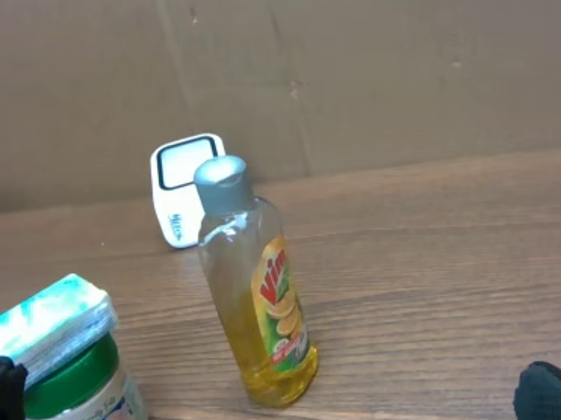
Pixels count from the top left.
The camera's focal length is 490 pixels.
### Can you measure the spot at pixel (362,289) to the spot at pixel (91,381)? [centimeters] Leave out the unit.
22.3

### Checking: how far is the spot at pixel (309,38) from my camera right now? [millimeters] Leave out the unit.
575

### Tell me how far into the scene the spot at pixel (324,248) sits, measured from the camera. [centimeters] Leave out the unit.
48.9

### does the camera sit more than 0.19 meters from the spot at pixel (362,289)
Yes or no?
Yes.

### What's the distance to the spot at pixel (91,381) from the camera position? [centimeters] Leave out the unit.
28.5

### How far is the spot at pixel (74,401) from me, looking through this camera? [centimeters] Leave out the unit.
28.0

